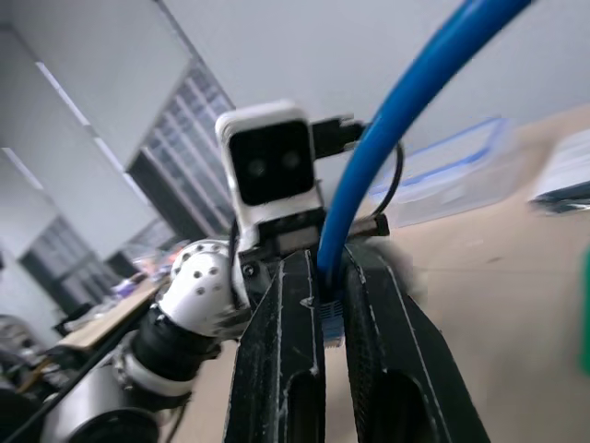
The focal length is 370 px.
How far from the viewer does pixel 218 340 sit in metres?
0.263

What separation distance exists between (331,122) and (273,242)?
70 mm

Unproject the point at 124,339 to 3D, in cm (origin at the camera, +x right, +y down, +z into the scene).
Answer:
(-12.4, 8.8, 27.1)

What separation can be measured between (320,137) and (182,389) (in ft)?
0.668

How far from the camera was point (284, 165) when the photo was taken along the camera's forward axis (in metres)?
0.179

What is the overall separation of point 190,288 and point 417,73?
219 mm

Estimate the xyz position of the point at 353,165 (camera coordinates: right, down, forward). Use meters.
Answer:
(0.012, -0.010, 0.066)

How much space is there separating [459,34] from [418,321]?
0.047 metres

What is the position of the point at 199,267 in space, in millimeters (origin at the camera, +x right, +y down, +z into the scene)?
(-61, 31, 247)

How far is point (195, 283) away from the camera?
244 millimetres

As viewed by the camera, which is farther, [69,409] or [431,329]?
[69,409]

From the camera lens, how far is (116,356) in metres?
0.263

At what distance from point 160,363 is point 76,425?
62 millimetres

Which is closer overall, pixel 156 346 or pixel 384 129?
pixel 384 129

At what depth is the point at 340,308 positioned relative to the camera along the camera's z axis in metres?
0.085

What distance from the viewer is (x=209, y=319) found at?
25.0 cm

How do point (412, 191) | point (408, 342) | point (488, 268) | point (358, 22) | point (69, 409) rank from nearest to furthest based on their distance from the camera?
point (408, 342), point (69, 409), point (488, 268), point (412, 191), point (358, 22)

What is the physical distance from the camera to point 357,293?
0.073 m

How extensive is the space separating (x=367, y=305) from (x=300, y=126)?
0.400 feet

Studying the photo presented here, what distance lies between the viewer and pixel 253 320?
0.069m

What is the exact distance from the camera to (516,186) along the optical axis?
436 millimetres

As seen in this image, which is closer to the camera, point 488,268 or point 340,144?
point 340,144

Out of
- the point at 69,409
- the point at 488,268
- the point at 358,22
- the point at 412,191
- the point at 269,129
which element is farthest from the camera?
the point at 358,22
